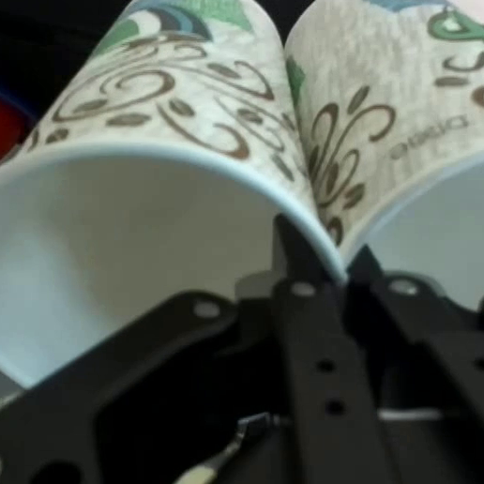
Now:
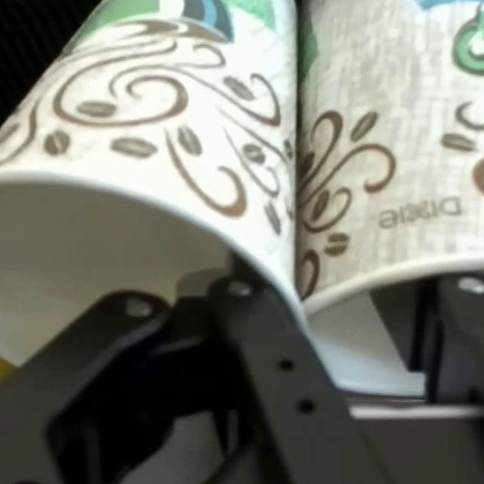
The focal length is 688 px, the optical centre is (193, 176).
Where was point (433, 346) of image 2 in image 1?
on the gripper
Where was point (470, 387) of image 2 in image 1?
on the gripper
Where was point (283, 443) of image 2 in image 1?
on the gripper
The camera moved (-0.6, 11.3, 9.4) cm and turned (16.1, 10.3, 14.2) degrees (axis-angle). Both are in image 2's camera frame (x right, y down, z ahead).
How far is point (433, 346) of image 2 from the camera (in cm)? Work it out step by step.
Match in image 1: it moves with the camera, so can't triangulate
Estimated depth ≈ 12.9 cm
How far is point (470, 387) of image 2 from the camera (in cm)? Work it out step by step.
Match in image 1: it moves with the camera, so can't triangulate
Estimated depth ≈ 10.3 cm
